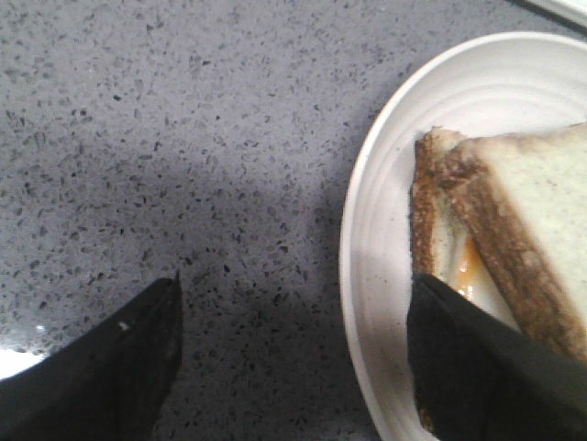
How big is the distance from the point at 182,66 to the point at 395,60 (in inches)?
3.53

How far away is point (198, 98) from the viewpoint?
0.161m

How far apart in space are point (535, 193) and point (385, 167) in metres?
0.052

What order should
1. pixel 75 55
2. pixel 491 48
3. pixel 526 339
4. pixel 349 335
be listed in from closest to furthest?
pixel 526 339
pixel 349 335
pixel 75 55
pixel 491 48

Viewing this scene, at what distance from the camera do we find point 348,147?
0.176 meters

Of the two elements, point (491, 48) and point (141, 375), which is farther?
point (491, 48)

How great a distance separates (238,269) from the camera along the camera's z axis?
0.153m

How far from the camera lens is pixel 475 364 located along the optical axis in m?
0.082

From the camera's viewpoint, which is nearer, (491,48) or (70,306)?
(70,306)

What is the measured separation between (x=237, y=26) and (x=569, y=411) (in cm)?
15.7

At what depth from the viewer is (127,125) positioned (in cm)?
15.2

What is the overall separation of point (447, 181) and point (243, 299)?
77 mm

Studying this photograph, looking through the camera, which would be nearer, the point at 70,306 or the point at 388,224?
the point at 70,306

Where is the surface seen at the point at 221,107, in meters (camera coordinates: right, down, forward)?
(-0.026, -0.034, 0.163)

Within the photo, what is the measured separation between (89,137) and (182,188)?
0.034 meters

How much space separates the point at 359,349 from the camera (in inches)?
5.11

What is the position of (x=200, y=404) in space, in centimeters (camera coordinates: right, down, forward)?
(-2.9, 6.3, 14.1)

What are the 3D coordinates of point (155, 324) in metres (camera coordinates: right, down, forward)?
(-0.028, 0.025, 0.092)

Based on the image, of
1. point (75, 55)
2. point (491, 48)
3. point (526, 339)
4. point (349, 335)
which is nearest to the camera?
point (526, 339)

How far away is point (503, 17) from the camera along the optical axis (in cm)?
21.9

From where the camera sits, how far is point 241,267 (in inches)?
6.04

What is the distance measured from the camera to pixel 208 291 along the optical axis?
148 mm

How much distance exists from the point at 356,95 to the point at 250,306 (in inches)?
3.66
